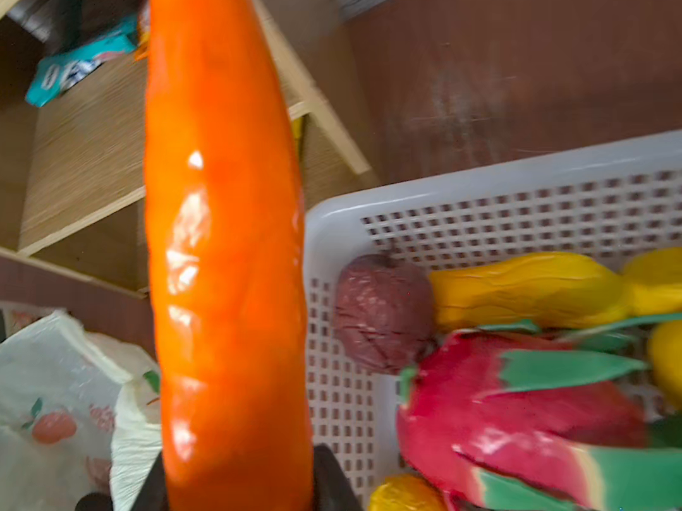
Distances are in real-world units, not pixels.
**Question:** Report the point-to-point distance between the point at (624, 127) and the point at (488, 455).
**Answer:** 10.0 in.

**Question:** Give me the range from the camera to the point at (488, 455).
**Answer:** 9.9 in.

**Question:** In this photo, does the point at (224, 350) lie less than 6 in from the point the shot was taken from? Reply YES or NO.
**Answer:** YES.

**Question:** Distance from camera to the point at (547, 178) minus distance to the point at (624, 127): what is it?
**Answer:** -3.7 in.

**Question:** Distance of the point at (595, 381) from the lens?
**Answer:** 9.3 in.

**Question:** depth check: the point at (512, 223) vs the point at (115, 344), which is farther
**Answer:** The point at (115, 344).

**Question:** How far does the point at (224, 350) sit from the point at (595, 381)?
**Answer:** 8.8 in.

